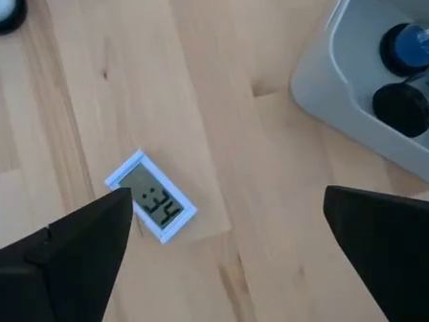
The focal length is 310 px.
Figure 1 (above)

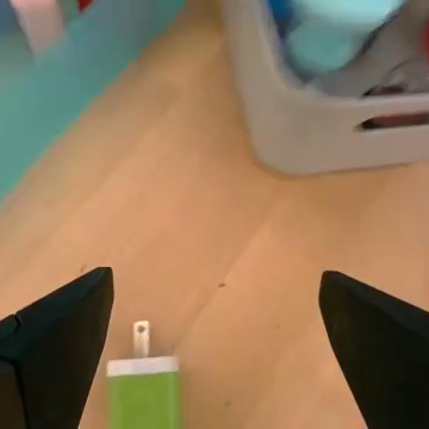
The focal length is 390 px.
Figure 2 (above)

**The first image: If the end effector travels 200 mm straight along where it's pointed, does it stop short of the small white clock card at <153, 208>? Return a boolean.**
False

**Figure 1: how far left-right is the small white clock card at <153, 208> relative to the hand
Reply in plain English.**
47 mm left to line up with the small white clock card at <153, 208>.

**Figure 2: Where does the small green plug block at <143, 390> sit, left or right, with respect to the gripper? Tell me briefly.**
The small green plug block at <143, 390>? left.

